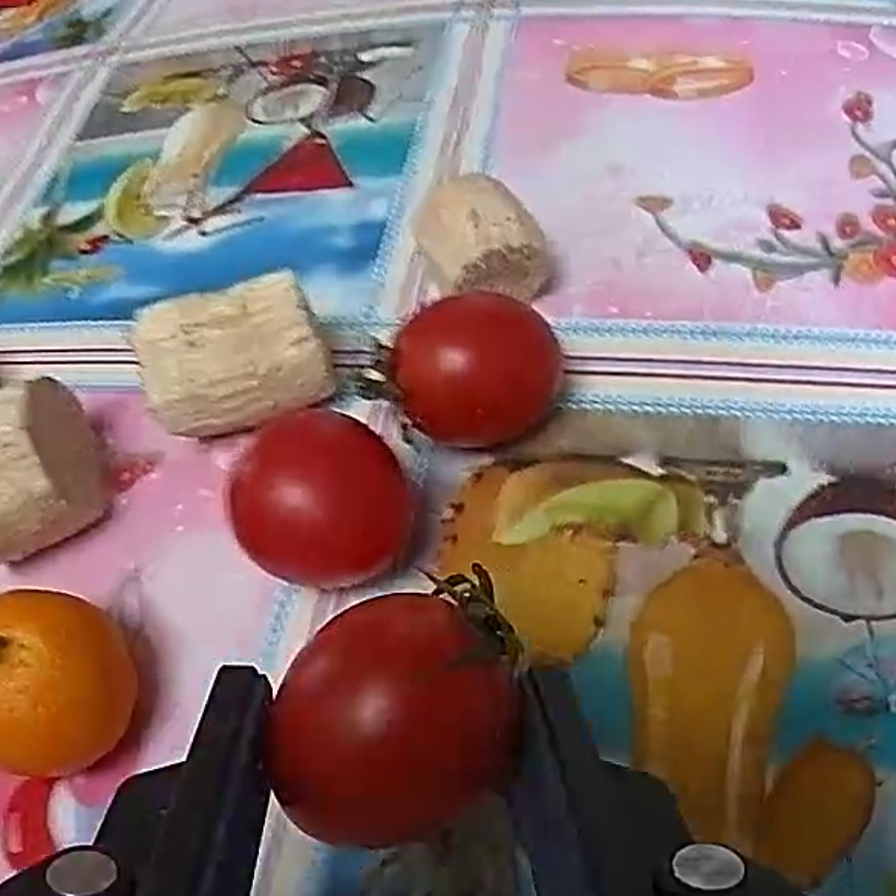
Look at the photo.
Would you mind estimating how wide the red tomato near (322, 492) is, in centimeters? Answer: 3.2 cm.
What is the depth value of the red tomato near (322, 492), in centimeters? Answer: 15.8 cm.
